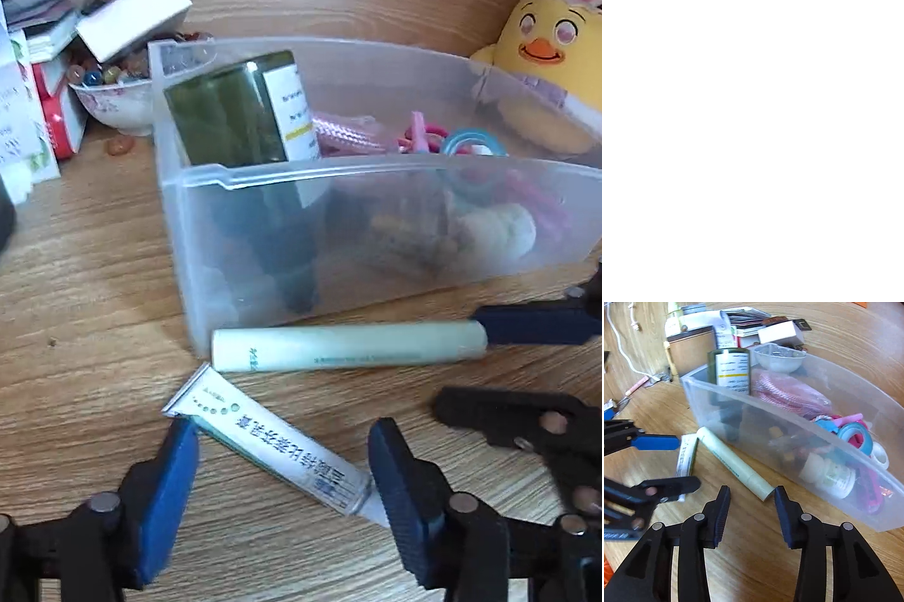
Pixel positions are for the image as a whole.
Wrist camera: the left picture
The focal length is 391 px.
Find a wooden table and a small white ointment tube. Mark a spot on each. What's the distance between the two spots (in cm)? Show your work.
Wooden table: pixel (30, 313), depth ≈ 15.1 cm
Small white ointment tube: pixel (277, 448), depth ≈ 12.0 cm
Offset across the image ≈ 12.3 cm
Depth offset = 15.1 − 12.0 = 3.1 cm
Straight-line distance = √(offset across the image² + depth offset²) = √(12.3² + 3.1²) = 12.7 cm
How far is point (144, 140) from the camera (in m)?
0.239
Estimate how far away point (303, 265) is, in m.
0.127
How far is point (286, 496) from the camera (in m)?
0.116
